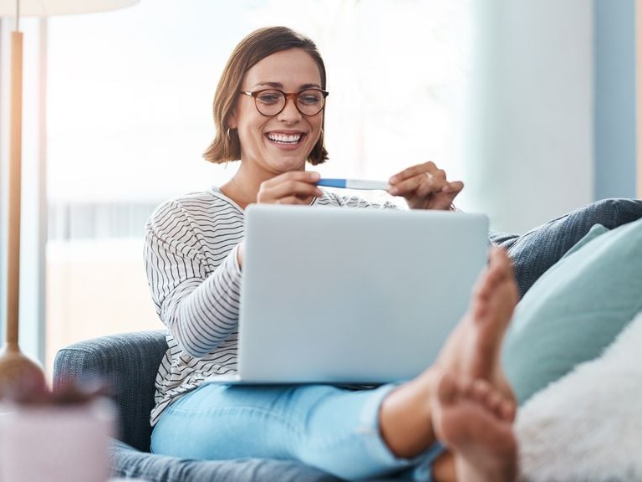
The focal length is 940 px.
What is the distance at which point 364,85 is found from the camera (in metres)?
3.20

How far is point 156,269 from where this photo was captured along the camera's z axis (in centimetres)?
167

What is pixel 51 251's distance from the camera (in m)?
3.23

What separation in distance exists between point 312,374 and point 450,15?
2.17 metres

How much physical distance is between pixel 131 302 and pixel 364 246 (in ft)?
7.42

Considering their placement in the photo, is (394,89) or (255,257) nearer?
(255,257)

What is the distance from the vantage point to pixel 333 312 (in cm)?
123

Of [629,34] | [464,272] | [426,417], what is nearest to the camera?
[426,417]

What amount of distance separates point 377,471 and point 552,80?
2282mm

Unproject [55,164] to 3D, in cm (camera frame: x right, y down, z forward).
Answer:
(-90, -26, 320)

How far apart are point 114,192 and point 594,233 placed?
2.14 metres

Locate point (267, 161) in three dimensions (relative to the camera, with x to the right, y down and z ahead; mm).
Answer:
(-104, -152, 1814)

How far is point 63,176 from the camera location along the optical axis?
323 cm

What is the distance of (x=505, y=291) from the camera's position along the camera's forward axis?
1008mm

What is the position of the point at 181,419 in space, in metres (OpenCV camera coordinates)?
(-0.23, 0.29, 1.54)

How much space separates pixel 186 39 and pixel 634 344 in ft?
8.01

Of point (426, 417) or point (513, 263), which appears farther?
point (513, 263)

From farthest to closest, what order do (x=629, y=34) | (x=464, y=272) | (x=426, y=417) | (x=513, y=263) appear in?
(x=629, y=34) → (x=513, y=263) → (x=464, y=272) → (x=426, y=417)

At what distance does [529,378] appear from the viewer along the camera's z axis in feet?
3.82

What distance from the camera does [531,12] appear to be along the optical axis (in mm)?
3126

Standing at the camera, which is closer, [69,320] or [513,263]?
[513,263]

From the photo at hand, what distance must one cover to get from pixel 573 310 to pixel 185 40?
2343 millimetres

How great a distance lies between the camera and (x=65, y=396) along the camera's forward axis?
2.98 ft
